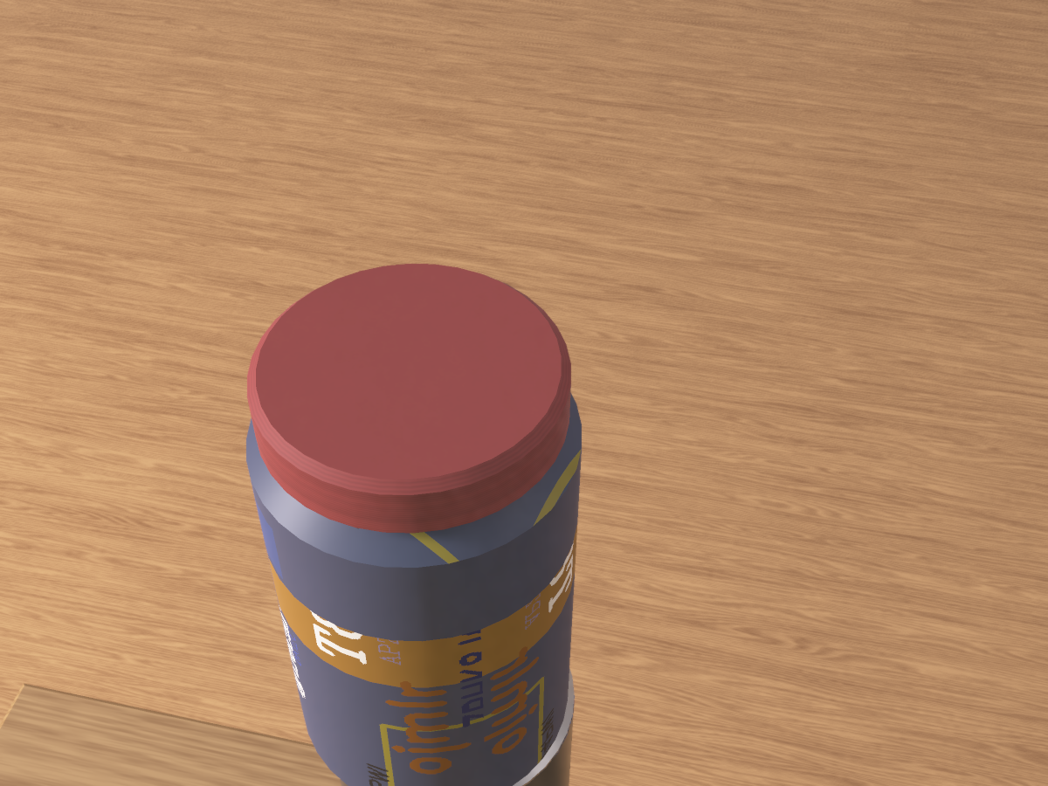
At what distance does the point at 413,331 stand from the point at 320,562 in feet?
0.161

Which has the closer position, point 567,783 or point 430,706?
point 430,706

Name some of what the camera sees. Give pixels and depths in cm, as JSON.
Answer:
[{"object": "jar", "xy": [420, 520], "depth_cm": 24.1}]

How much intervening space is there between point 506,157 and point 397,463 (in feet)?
5.730

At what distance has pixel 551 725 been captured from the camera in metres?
0.322

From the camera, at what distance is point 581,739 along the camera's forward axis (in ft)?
4.221

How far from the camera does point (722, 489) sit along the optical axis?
1.507m

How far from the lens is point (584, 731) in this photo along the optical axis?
1.292m

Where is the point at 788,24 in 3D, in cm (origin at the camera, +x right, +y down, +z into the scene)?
(44.5, -61.9, 221.0)

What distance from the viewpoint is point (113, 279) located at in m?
1.753

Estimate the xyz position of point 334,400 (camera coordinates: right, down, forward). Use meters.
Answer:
(-0.036, 0.001, 0.249)

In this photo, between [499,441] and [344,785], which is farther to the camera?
[344,785]

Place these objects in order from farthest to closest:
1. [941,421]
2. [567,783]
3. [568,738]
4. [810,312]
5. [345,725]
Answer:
[810,312]
[941,421]
[567,783]
[568,738]
[345,725]

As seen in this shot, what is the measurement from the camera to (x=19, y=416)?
5.186 ft

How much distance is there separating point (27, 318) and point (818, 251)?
3.465 ft

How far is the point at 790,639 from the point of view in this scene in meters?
1.367

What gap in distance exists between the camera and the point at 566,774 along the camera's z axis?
0.363 meters
